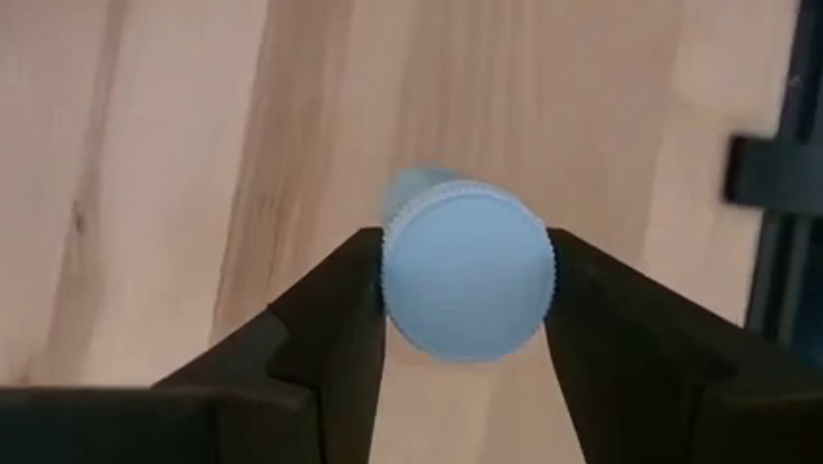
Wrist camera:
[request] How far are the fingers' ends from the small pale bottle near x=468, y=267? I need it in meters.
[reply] 0.010 m
